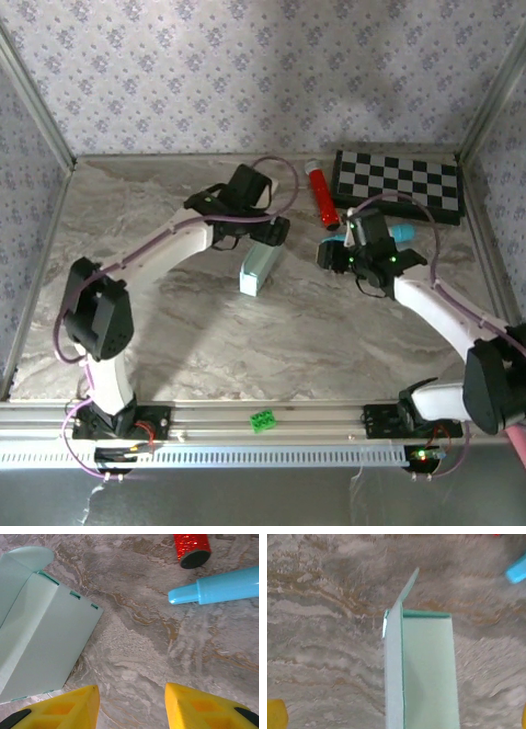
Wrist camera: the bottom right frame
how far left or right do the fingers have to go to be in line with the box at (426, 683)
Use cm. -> 1.3 cm to the right
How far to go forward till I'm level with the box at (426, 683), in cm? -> 4.8 cm
